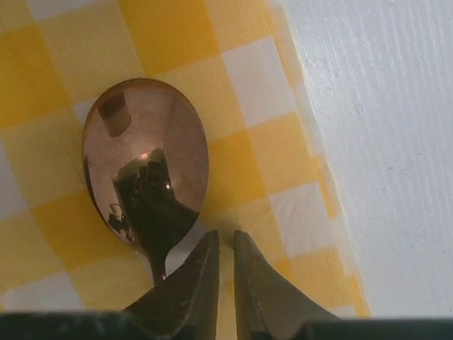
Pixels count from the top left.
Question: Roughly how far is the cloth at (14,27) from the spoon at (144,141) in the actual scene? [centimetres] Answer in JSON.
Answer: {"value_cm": 5.0}

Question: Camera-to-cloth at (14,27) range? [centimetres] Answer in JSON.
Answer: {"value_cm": 12.2}

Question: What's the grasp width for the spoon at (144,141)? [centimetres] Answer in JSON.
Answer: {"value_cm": 3.9}

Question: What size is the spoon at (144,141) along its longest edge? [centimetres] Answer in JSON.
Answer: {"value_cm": 5.8}

